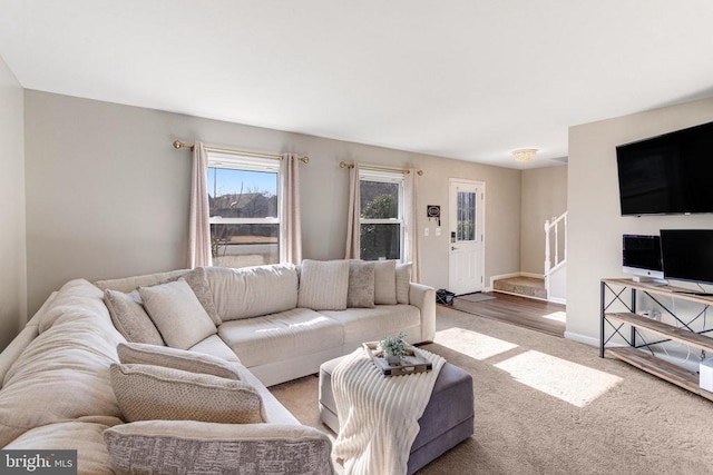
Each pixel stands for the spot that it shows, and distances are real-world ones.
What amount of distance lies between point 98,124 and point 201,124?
853 millimetres

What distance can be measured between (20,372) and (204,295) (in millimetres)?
1748

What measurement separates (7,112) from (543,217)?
7.32m

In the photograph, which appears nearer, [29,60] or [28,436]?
[28,436]

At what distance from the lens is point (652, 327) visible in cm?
281

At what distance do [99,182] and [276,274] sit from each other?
176cm

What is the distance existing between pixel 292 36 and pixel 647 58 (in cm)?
229

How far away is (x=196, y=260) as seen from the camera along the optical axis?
3.35 meters

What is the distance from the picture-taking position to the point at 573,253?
375cm

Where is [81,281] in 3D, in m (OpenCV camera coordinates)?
(-2.04, 0.33, 2.48)

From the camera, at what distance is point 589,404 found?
243 centimetres

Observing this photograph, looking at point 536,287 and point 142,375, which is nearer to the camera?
point 142,375

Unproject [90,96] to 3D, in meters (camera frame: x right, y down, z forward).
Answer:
(-2.29, -1.22, 2.87)

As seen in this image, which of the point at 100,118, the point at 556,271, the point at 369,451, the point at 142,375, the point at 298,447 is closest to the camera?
the point at 298,447

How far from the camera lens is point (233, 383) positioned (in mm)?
1048

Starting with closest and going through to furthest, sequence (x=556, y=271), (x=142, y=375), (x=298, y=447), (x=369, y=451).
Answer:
(x=298, y=447) → (x=142, y=375) → (x=369, y=451) → (x=556, y=271)

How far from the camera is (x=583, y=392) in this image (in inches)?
102

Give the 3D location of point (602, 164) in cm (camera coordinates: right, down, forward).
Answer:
(257, -77, 348)

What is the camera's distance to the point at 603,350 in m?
3.26

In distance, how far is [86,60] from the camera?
2246 millimetres

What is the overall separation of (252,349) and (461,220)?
14.7 feet

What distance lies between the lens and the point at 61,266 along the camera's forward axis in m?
2.84
